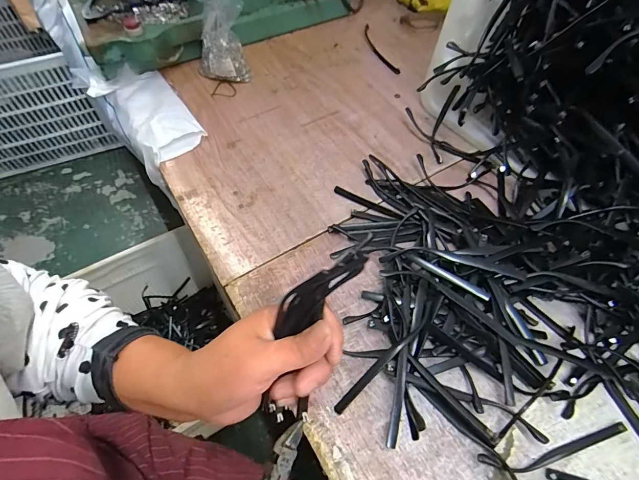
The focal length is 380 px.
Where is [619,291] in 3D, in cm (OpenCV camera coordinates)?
(28.8, 5.0, 36.1)

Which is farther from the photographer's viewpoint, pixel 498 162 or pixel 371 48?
pixel 371 48

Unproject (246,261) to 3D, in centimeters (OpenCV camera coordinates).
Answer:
(-8.0, 2.4, 41.2)

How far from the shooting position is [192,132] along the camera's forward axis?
1.623 ft

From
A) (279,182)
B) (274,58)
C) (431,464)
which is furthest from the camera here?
(274,58)

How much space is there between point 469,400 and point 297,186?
0.971 ft

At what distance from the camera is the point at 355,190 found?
1.523 ft

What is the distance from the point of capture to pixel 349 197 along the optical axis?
0.457 meters

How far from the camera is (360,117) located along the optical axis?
0.534m

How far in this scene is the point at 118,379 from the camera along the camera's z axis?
260mm

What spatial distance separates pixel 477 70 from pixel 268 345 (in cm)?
38.4

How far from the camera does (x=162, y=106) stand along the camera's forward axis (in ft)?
1.739

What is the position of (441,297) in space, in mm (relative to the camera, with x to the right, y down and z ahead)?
(117, 55, 362)

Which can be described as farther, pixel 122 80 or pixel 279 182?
pixel 122 80

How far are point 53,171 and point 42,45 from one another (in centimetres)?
53.6

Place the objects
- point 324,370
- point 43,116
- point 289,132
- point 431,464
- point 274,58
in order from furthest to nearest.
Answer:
point 43,116 > point 274,58 > point 289,132 > point 431,464 > point 324,370

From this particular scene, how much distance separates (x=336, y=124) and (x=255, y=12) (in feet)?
0.799

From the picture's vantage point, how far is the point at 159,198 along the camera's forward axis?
1.356m

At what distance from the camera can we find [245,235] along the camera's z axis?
0.426 meters

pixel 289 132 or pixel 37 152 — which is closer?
pixel 289 132

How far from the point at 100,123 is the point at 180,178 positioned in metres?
1.186

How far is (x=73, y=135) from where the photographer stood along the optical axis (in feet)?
4.606

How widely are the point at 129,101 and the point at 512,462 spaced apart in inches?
24.73
